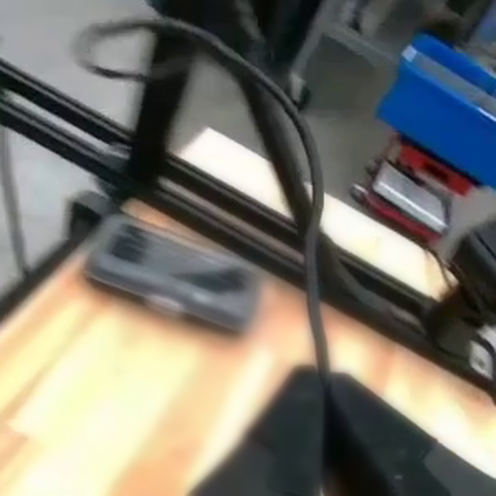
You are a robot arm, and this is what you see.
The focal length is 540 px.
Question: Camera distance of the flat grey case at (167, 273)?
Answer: 18.8 inches or so.

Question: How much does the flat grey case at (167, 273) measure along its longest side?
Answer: around 5.9 inches

